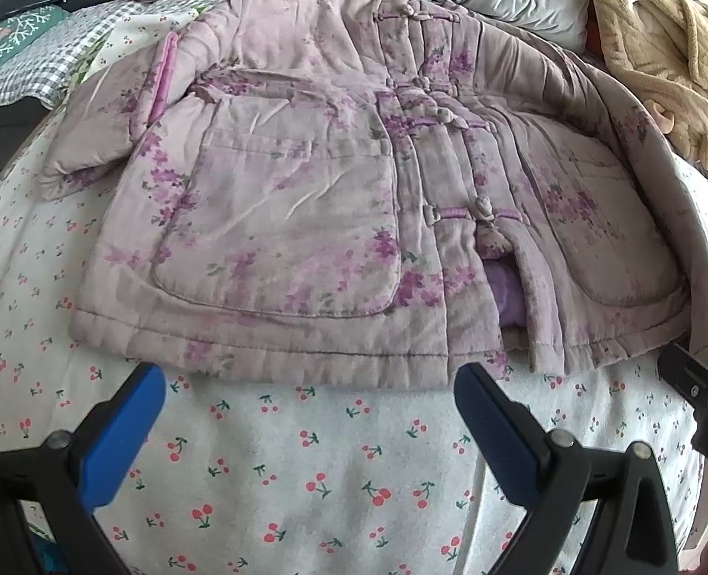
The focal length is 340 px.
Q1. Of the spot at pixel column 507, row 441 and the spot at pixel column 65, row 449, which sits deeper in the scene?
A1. the spot at pixel column 507, row 441

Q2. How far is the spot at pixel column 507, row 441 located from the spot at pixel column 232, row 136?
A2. 28.8 centimeters

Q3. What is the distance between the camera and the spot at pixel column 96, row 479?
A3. 5.2 centimeters

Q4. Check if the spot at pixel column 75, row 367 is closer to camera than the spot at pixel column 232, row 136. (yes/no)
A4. yes

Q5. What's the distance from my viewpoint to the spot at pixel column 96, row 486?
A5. 5.1 centimeters

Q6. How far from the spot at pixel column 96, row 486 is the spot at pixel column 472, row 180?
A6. 30.8 centimeters

